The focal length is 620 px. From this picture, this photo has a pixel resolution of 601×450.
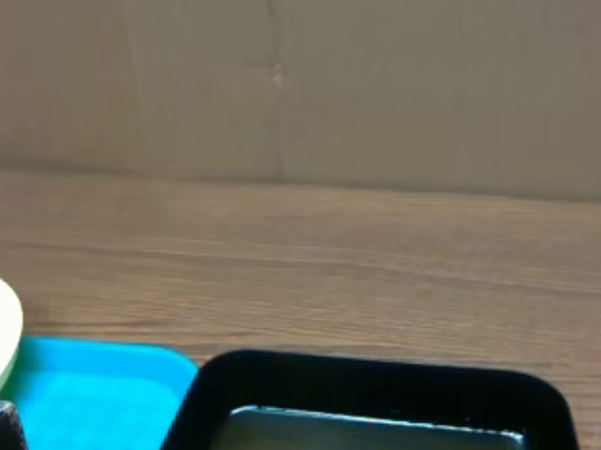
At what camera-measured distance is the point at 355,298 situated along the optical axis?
449 mm

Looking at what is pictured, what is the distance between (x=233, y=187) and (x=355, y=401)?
340 mm

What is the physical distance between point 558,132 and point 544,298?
0.190 meters

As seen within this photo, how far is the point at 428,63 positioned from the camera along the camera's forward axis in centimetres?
55.3

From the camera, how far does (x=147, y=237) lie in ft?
1.803

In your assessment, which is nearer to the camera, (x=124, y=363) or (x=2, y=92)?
(x=124, y=363)

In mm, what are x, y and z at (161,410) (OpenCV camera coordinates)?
(-79, 106, 356)

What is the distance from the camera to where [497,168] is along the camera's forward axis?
1.918ft

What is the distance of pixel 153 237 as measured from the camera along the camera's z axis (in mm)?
549

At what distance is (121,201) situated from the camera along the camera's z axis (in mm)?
619

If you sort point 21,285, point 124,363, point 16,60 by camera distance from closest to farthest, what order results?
point 124,363 < point 21,285 < point 16,60

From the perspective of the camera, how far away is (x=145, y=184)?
0.656 metres

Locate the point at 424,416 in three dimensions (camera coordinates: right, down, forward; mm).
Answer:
(67, 104, 336)

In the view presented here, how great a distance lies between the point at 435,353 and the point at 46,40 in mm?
499

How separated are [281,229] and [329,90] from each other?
0.144 m

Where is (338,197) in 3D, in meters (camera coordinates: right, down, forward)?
(0.038, -0.027, 0.607)

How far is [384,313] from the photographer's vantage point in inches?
16.93

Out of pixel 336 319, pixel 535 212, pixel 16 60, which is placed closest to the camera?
pixel 336 319

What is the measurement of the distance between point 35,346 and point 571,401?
328 millimetres

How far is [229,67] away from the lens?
23.62 inches

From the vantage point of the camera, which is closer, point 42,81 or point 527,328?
point 527,328

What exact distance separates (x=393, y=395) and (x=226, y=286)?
17.8cm

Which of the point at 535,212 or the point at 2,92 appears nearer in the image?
the point at 535,212
